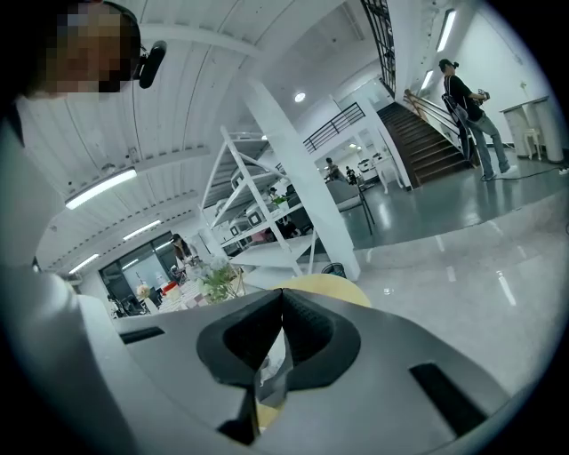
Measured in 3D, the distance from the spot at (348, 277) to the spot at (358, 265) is 20.1 cm.
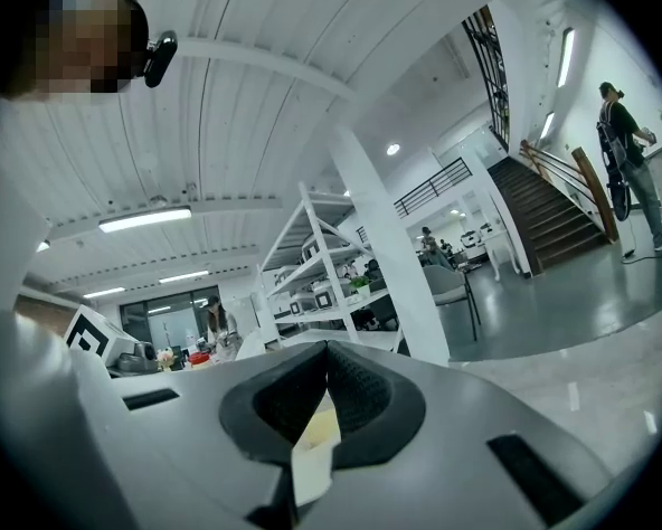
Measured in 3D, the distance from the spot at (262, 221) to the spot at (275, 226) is 28.8 cm.
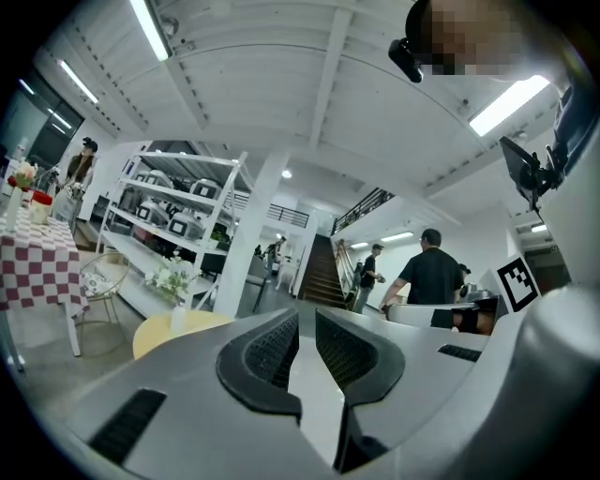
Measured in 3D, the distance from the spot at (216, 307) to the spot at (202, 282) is 33.0 cm.
